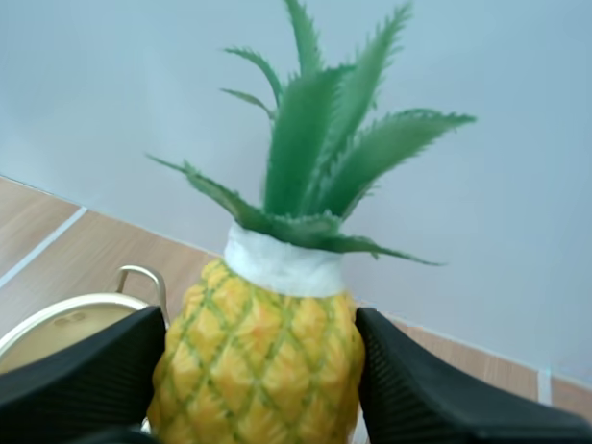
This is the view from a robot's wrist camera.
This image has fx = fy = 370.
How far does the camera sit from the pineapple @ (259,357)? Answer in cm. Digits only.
8.5
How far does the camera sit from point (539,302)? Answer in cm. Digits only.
31.6
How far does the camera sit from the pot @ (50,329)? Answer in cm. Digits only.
33.9
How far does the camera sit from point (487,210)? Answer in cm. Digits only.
27.1
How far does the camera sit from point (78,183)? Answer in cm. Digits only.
50.3
